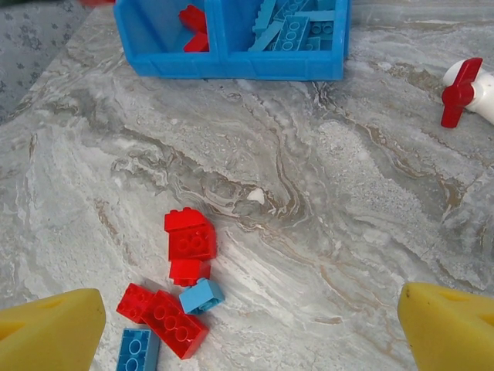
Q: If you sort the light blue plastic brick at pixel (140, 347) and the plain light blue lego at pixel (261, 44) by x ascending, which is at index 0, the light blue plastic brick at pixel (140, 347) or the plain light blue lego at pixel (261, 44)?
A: the light blue plastic brick
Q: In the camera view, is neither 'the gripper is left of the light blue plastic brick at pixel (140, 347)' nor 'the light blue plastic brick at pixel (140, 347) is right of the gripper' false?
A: no
